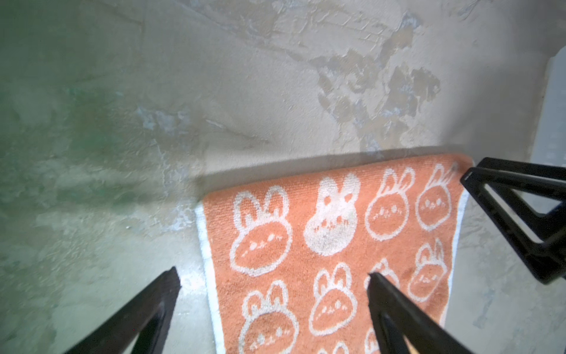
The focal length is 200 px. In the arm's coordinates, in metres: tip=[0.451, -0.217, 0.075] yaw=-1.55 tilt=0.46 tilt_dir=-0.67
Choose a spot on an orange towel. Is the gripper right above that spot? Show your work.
Orange towel: at (295, 236)
Spot straight below the gripper: (247, 234)
Offset right in the picture ≈ 0.040 m
Offset up in the picture ≈ -0.007 m
Picture right, in the arm's axes = (cos(yaw), sin(yaw)) = (cos(-1.55), sin(-1.55)) = (0.021, -1.000)
Picture up, in the arm's axes = (-sin(yaw), cos(yaw)) = (1.000, 0.021)
Move = offset right × picture right + offset up × picture up = 0.040 × (0.021, -1.000) + (-0.007) × (1.000, 0.021) = (-0.006, -0.040) m
Target = tip + move = (0.451, -0.217) + (-0.006, -0.040) = (0.445, -0.257) m
Distance to move = √((-0.006)² + (-0.040)²) = 0.040 m
Lined up (within 0.02 m)? 0.040 ≥ 0.02, so no
